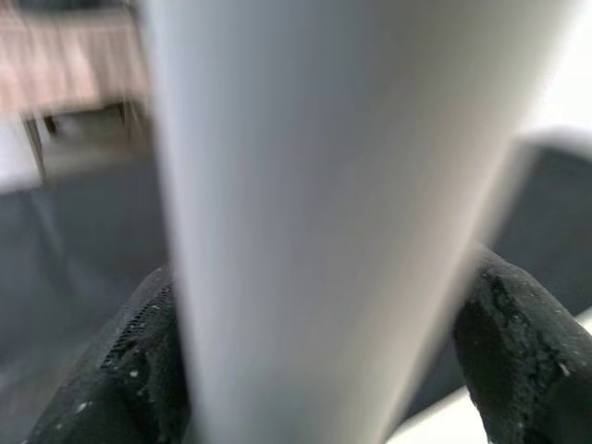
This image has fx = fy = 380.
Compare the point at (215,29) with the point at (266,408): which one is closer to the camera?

the point at (215,29)

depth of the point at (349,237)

52 millimetres

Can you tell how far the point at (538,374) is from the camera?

61 millimetres

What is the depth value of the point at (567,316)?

63 millimetres

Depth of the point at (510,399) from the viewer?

64 millimetres

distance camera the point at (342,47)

41 millimetres

